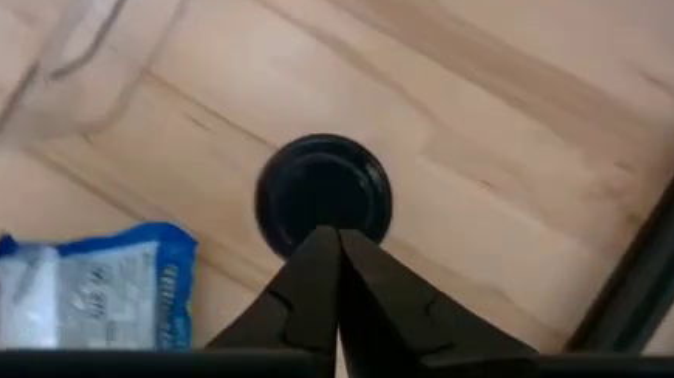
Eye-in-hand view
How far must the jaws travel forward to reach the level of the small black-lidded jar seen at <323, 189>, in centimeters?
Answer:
5.0 centimeters
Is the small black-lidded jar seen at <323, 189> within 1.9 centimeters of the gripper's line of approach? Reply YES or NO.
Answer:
YES
